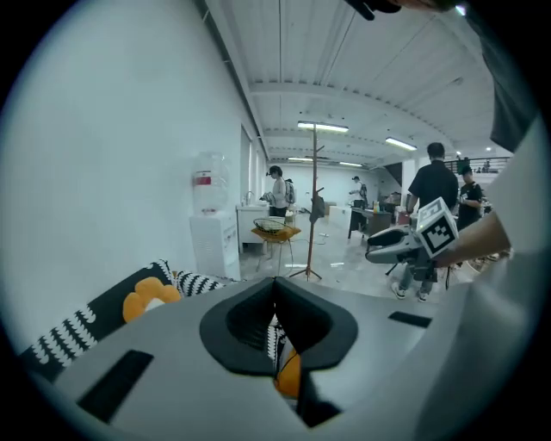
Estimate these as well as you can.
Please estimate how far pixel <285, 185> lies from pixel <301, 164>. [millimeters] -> approx. 3065 mm
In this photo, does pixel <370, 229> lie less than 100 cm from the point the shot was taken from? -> no
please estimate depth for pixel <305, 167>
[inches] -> approx. 194.4 in
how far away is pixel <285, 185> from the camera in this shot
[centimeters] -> approx. 237.5 cm
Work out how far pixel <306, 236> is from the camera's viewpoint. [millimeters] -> approx. 2987 mm
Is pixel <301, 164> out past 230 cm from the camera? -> yes
